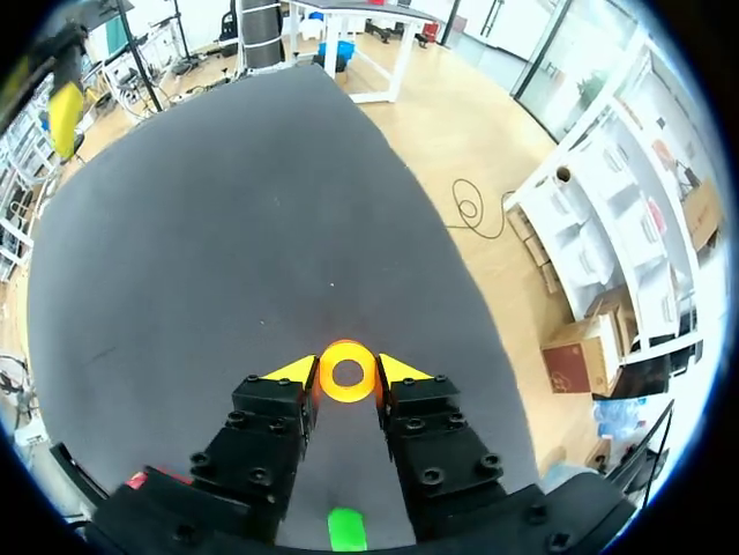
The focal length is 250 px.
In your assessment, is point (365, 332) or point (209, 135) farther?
point (209, 135)

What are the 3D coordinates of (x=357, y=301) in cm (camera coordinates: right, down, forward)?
(0.1, 2.4, 18.8)

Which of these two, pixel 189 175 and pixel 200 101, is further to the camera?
pixel 200 101

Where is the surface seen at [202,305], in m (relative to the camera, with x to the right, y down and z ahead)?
(-0.127, 0.029, 0.173)

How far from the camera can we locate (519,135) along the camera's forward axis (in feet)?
5.066

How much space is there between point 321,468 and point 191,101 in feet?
1.642

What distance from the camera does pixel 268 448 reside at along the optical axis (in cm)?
5.4

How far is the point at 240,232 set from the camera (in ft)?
0.641

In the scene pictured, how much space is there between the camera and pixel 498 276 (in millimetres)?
1086

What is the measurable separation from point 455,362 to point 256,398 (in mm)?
163

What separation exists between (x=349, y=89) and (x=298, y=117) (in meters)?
1.625

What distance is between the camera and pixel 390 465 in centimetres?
14.9

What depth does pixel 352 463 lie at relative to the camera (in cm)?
14.8

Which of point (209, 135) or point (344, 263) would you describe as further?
point (209, 135)

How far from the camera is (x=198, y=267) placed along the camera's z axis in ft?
0.596

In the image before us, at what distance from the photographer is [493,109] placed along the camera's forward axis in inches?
64.42

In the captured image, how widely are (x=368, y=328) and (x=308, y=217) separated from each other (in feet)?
0.347
